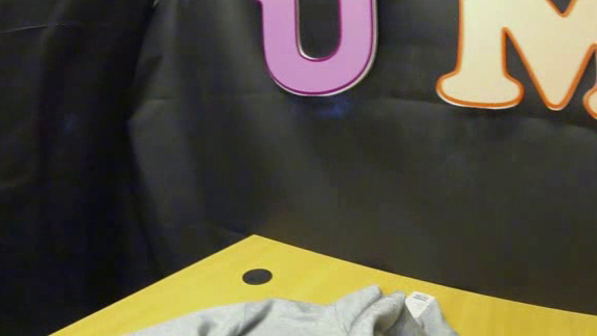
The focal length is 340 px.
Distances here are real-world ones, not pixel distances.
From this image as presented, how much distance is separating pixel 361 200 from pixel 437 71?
0.291 metres

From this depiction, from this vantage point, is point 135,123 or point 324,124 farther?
point 135,123

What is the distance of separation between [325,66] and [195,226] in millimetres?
617

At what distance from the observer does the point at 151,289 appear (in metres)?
0.569

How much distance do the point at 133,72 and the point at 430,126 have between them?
87.3 centimetres

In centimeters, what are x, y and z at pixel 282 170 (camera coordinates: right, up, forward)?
(-3.4, -0.5, 69.4)

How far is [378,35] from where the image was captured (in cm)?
49.8

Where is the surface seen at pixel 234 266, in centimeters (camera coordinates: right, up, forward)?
(-14.0, -22.5, 66.4)

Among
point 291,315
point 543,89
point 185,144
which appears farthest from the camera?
point 185,144

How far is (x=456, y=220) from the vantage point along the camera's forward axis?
19.27 inches

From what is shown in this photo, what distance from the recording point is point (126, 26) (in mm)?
819

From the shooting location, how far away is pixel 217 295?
0.550 m

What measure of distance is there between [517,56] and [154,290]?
76.0 centimetres

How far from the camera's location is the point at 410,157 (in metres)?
0.515

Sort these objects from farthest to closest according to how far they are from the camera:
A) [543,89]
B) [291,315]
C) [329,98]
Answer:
1. [329,98]
2. [291,315]
3. [543,89]

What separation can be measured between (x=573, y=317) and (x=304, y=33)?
744 mm

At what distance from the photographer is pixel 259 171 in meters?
0.737

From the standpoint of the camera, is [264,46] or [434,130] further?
[264,46]

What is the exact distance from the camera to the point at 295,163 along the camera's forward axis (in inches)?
26.23

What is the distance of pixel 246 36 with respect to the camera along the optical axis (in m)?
0.660

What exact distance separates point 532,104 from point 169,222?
0.927 metres

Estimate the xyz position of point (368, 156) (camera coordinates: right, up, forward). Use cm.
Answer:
(11.8, 2.4, 56.4)

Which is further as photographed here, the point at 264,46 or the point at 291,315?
the point at 264,46
